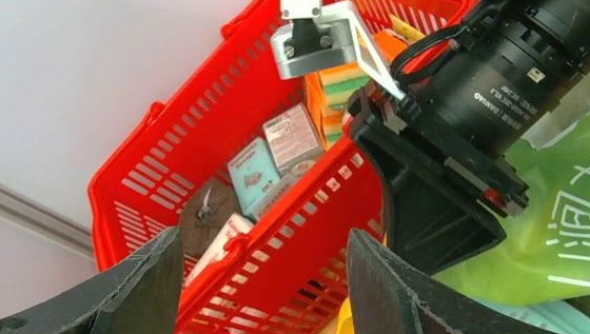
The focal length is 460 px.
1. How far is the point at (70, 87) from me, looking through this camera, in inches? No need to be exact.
23 inches
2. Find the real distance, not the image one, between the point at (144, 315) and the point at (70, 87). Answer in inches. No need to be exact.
23 inches
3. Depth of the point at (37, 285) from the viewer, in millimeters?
580 millimeters
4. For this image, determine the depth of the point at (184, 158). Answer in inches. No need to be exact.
26 inches
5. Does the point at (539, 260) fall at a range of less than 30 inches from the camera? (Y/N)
Y
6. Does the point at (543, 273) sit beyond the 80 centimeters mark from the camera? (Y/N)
N
